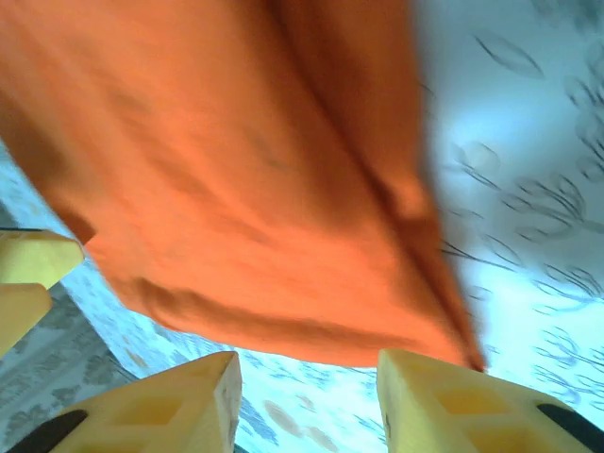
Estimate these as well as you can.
You point straight at the orange cloth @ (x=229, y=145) after moving 2.2 cm left and 4.8 cm up.
From where the picture was taken, the orange cloth is about 10.5 cm away.
